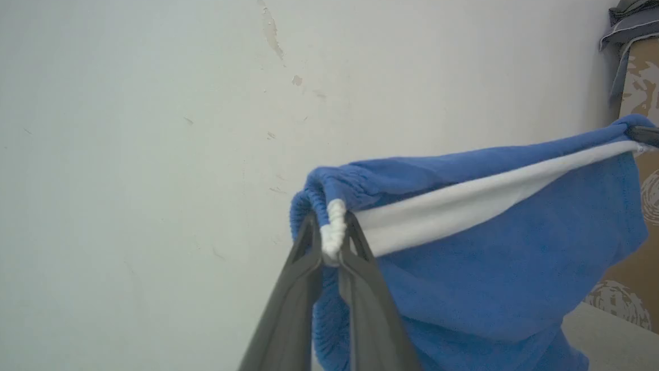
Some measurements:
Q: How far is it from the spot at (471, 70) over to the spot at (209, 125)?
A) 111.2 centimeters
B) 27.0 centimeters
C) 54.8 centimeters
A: C
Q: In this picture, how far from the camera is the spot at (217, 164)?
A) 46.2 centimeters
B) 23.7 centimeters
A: A
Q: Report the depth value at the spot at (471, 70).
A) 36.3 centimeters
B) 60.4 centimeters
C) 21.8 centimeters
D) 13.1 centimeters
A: B
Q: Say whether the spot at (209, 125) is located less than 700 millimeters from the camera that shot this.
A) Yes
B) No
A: A
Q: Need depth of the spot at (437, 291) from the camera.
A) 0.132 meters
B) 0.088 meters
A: A
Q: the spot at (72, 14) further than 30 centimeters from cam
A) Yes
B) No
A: A
